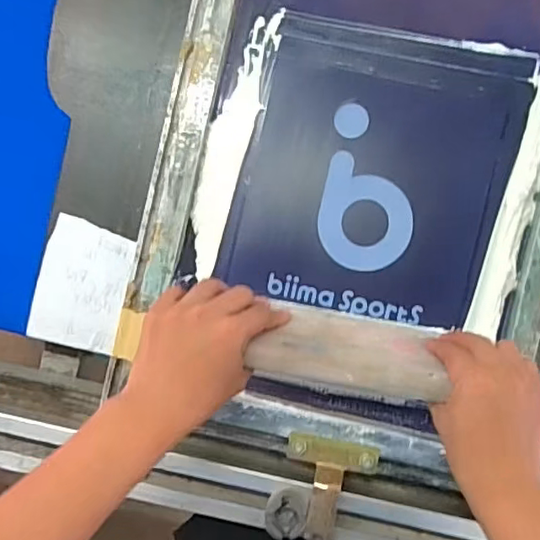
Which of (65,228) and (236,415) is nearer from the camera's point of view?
(236,415)

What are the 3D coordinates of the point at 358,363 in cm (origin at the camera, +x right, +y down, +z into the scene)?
(7.0, 7.4, 44.1)

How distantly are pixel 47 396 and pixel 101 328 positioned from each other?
0.275 ft

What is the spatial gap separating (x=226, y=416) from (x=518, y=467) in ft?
0.855

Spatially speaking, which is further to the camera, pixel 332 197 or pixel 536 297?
pixel 332 197

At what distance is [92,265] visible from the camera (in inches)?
22.90

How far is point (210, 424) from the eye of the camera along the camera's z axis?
1.748ft

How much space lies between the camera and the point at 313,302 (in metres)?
0.555

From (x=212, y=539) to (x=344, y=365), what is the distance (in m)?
0.248

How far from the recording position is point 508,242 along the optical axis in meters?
0.524

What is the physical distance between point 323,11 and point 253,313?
312mm

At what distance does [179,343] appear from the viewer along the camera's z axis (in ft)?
1.376

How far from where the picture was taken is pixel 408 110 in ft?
1.784

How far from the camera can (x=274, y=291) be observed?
559mm

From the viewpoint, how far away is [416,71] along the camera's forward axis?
1.793 ft

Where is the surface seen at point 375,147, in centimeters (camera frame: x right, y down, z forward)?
(10.3, -11.8, 54.9)

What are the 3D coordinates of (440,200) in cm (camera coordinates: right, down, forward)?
(16.5, -6.6, 54.0)

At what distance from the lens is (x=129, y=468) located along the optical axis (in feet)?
1.266

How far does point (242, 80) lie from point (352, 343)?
0.278 m

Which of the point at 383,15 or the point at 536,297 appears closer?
the point at 536,297

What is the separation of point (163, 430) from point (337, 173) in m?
0.292
